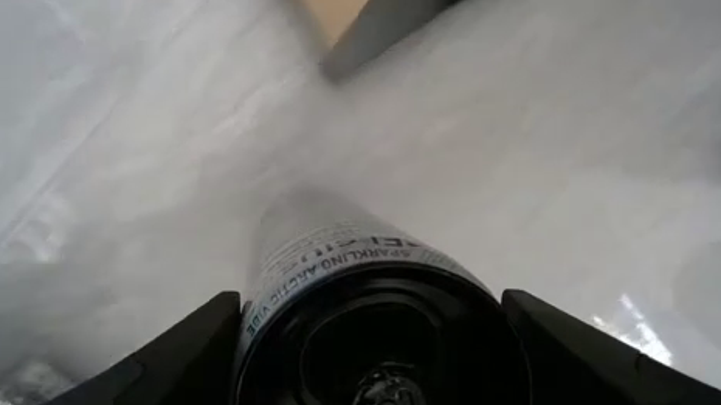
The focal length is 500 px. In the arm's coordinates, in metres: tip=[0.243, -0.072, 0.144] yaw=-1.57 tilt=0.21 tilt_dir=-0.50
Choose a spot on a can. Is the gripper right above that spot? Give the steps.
Can: at (382, 396)
Going straight down, the gripper lands at: (359, 312)
Offset right in the picture ≈ -0.002 m
Offset up in the picture ≈ -0.004 m
Picture right, in the arm's axes = (cos(yaw), sin(yaw)) = (cos(-1.57), sin(-1.57)) = (0.001, -1.000)
Picture up, in the arm's axes = (-sin(yaw), cos(yaw)) = (1.000, 0.001)
Move = offset right · picture right + offset up · picture up = -0.002 · (0.001, -1.000) + (-0.004) · (1.000, 0.001) = (-0.004, 0.002) m
Target = tip + move = (0.243, -0.072) + (-0.004, 0.002) = (0.239, -0.070) m
Length of the move = √((-0.004)² + 0.002²) = 0.004 m
Lined up (within 0.02 m)? 0.004 < 0.02, so yes
